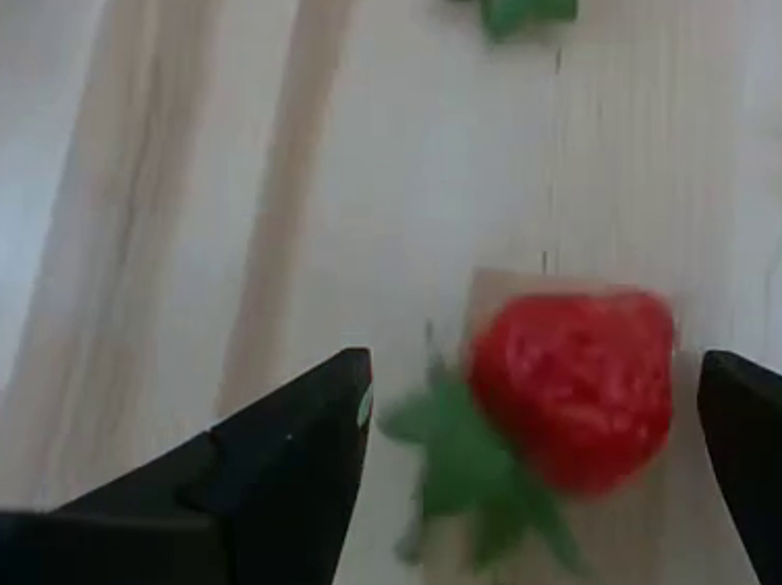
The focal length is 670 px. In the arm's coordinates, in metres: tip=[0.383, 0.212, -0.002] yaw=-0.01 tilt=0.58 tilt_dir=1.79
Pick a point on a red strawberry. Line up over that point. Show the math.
Red strawberry: pixel (571, 351)
Where the gripper would land: (538, 375)
Gap right in the picture ≈ 0.006 m
Gap up in the picture ≈ 0.002 m
Picture right, in the arm's axes = (cos(yaw), sin(yaw)) = (cos(-0.01), sin(-0.01)) = (1.000, -0.010)
Picture up, in the arm's axes = (-sin(yaw), cos(yaw)) = (0.010, 1.000)
Move = gap right · picture right + gap up · picture up = 0.006 · (1.000, -0.010) + 0.002 · (0.010, 1.000) = (0.006, 0.002) m
Goal = tip + move = (0.383, 0.212) + (0.006, 0.002) = (0.389, 0.214) m
Length of the move = √(0.006² + 0.002²) = 0.006 m
Lined up before moving (within 0.02 m)? 0.006 < 0.02, so yes
